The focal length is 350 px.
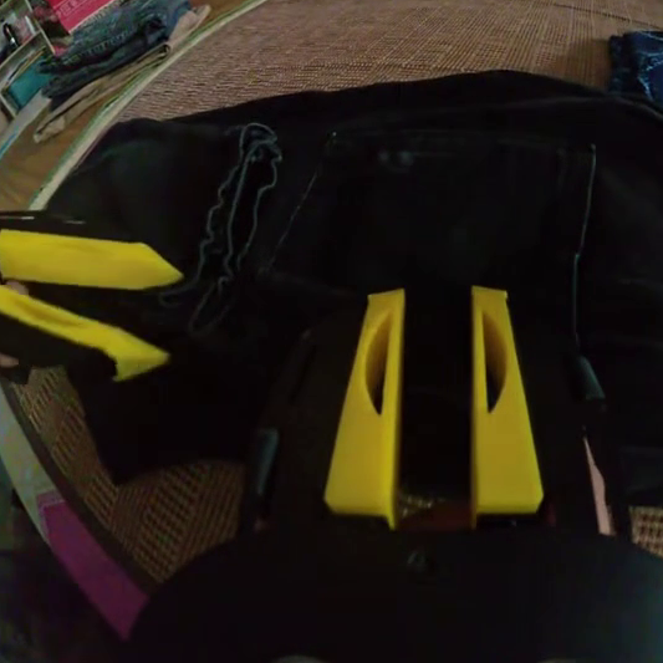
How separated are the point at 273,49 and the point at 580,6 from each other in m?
0.467

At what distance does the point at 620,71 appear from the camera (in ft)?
0.576

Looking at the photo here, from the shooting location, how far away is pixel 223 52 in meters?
0.460

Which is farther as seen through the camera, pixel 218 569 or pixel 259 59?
pixel 259 59

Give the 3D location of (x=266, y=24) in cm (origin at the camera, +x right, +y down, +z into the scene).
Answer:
(-15.4, -51.2, 47.7)

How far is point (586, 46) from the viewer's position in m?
0.238

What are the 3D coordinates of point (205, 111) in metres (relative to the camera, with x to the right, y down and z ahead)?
(-0.161, -0.241, 0.358)

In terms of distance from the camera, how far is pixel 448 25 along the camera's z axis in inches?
12.58

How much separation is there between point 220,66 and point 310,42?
14.2 centimetres

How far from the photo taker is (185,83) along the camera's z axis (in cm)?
44.0

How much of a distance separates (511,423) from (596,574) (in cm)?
3.7

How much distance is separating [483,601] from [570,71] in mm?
397

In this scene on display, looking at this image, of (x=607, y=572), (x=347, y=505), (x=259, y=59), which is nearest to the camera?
(x=607, y=572)

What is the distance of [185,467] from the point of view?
0.200 m

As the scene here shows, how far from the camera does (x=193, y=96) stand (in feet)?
1.326

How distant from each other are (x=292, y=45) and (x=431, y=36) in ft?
0.638

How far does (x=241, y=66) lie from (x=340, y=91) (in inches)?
9.20

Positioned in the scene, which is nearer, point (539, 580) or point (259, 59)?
point (539, 580)

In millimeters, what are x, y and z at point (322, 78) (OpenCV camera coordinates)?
(-26, -263, 322)

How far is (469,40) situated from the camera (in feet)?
0.951

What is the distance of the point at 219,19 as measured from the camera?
22.85 inches

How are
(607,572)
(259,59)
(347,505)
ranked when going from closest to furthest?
(607,572)
(347,505)
(259,59)
